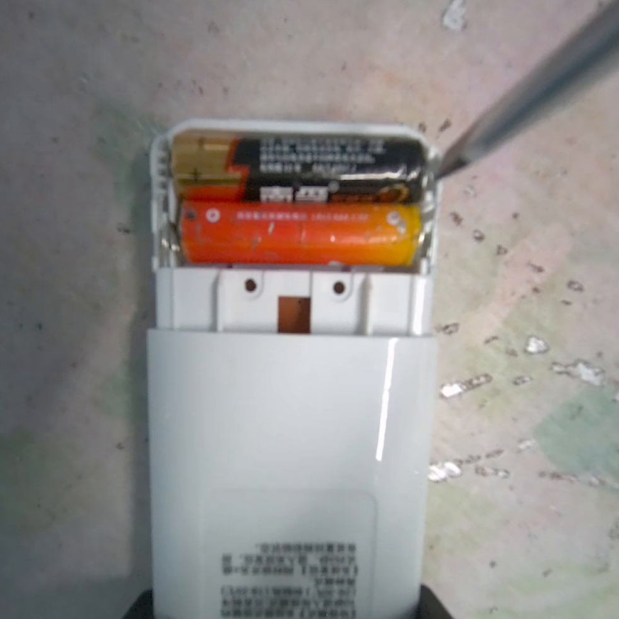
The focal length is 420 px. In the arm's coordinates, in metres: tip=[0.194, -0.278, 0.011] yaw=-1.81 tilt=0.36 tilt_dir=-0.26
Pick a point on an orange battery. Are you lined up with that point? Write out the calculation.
Orange battery: at (228, 231)
Going straight down, the gripper lands at: (277, 607)
Gap right in the image ~ -0.009 m
Gap up in the image ~ 0.074 m
Image right, in the arm's axes = (cos(yaw), sin(yaw)) = (cos(-1.81), sin(-1.81)) = (-0.237, -0.972)
Image up, in the arm's axes = (-sin(yaw), cos(yaw)) = (0.972, -0.237)
Move = gap right * image right + gap up * image up = -0.009 * (-0.237, -0.972) + 0.074 * (0.972, -0.237) = (0.074, -0.009) m
Target = tip + move = (0.194, -0.278) + (0.074, -0.009) = (0.268, -0.287) m
Length of the move = sqrt(0.074**2 + (-0.009)**2) = 0.075 m
Lined up (within 0.02 m)? 0.075 >= 0.02, so no
